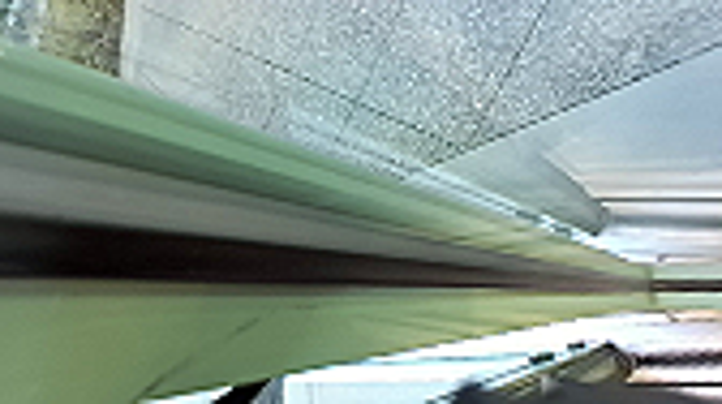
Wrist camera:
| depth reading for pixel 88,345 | 107 millimeters. |
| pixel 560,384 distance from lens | 100 millimeters. |
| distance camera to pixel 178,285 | 129 millimeters. |
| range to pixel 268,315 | 147 millimeters. |
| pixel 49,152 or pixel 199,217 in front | Pixel 49,152. |
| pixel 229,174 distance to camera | 157 millimeters. |
